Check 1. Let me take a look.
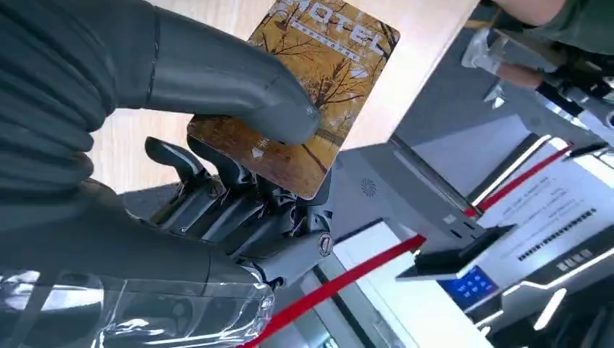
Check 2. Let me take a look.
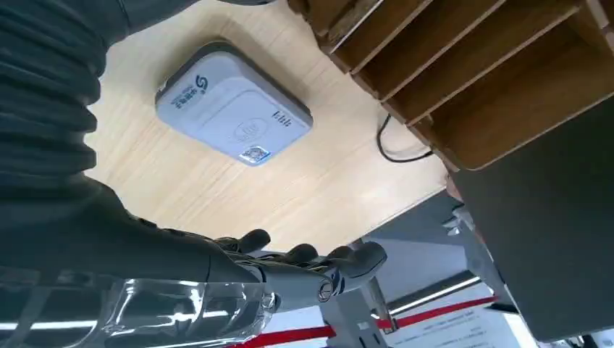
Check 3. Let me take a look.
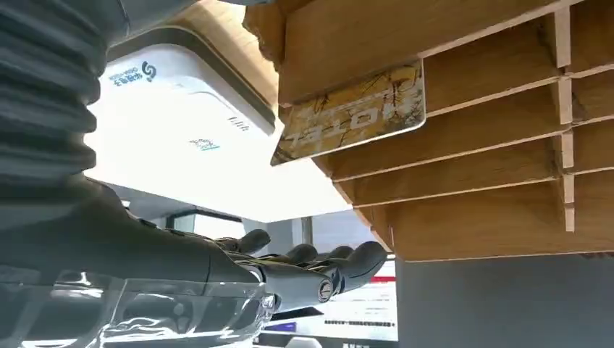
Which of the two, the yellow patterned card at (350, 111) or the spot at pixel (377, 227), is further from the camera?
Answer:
the spot at pixel (377, 227)
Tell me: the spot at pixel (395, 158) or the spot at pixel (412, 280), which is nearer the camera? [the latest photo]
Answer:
the spot at pixel (395, 158)
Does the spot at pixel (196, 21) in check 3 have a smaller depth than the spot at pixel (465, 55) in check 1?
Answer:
yes
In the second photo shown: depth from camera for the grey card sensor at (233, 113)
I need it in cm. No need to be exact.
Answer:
26 cm
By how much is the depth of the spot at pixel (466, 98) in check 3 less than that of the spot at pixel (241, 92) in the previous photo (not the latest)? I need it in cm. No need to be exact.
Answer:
13 cm
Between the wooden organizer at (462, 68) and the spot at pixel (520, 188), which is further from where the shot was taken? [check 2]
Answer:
the spot at pixel (520, 188)
